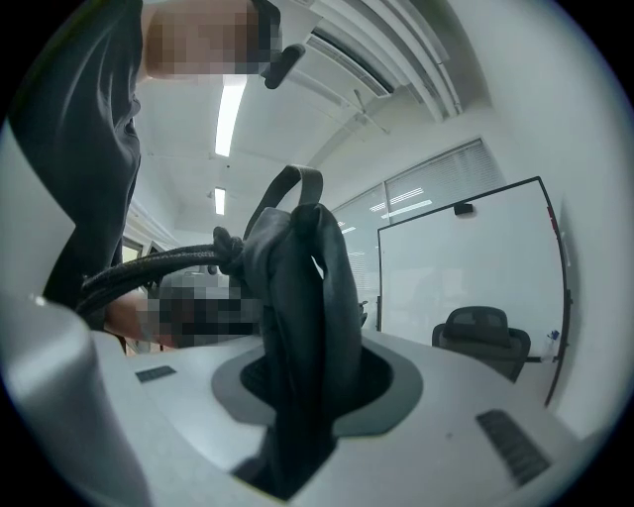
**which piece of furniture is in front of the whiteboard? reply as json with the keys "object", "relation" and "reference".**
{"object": "office chair", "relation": "in front of", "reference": "whiteboard"}

**Can you tell me which is farther away, the spot at [248, 175] or the spot at [305, 343]?**
the spot at [248, 175]

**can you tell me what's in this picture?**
a fisheye view of a bright white room with dark fabric and a strap loop sticking up from an opening in a pale surface, a person in dark clothes on the left, and a whiteboard and chair on the right.

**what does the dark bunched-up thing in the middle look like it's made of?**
soft fabric

**Of the spot at [303, 134] and the point located at [302, 327], which one is farther from the camera?**
the spot at [303, 134]

